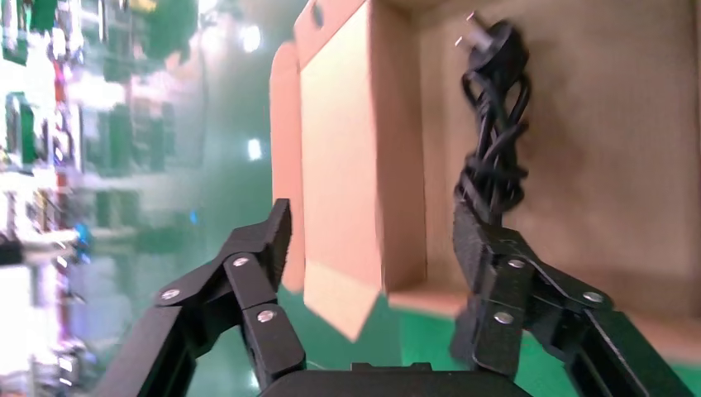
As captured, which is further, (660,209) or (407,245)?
(407,245)

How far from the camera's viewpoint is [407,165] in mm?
305

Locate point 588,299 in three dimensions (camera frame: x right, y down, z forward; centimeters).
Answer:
(6.6, 2.7, 10.0)

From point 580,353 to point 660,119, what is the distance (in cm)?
17.4

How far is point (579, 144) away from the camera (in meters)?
0.226

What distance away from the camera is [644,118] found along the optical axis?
0.669ft

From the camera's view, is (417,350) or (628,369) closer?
(628,369)

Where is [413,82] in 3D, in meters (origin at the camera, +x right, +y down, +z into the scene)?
(0.054, -0.104, 0.308)

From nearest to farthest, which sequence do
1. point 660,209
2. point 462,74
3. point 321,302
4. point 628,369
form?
point 628,369, point 660,209, point 462,74, point 321,302

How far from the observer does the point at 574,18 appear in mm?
227

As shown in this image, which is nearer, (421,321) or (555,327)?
(555,327)

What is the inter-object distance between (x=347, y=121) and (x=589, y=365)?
0.925 ft

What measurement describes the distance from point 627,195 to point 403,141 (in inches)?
6.22

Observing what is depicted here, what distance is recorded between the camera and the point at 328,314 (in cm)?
37.0

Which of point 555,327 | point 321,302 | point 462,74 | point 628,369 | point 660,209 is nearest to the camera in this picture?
point 628,369

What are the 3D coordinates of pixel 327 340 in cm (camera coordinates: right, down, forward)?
(-2.6, 15.2, 39.8)

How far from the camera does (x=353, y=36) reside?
328mm

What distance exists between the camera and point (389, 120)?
11.81 inches

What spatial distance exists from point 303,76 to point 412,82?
157 millimetres

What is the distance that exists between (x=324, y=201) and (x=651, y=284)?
27.6 centimetres

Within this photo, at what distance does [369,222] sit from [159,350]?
24.4 centimetres

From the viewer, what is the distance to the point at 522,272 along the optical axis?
10.9cm

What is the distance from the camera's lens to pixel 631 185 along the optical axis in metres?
0.209
